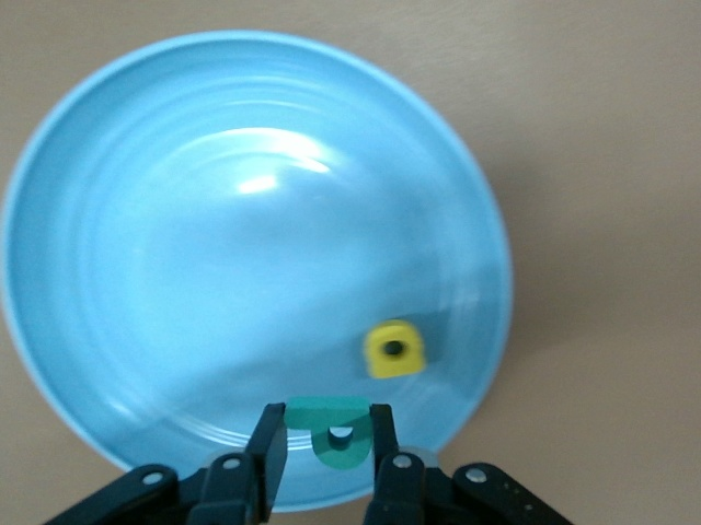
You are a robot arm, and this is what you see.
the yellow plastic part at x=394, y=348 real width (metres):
0.026
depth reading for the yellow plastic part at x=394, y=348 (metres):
0.188
